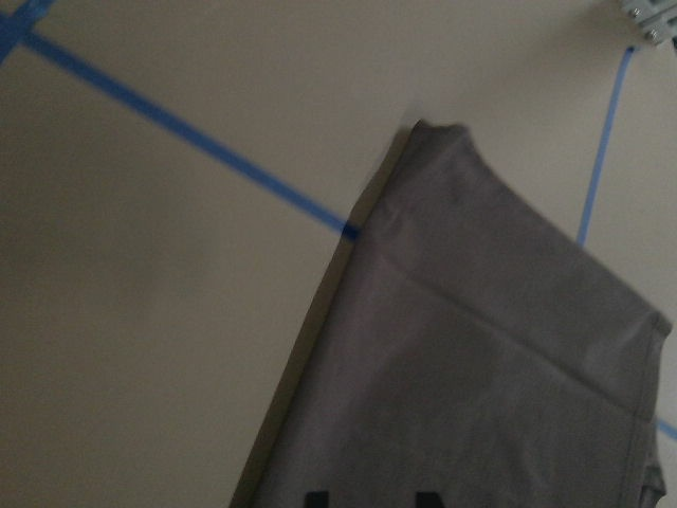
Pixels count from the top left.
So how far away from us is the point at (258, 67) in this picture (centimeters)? ~29.3 cm
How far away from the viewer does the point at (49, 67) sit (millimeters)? ~238 mm
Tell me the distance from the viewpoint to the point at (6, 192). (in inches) ~8.8 in
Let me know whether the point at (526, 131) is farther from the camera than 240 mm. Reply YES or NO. YES
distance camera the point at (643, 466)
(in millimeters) ~424 mm
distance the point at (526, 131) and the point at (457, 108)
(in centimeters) ~7.4 cm
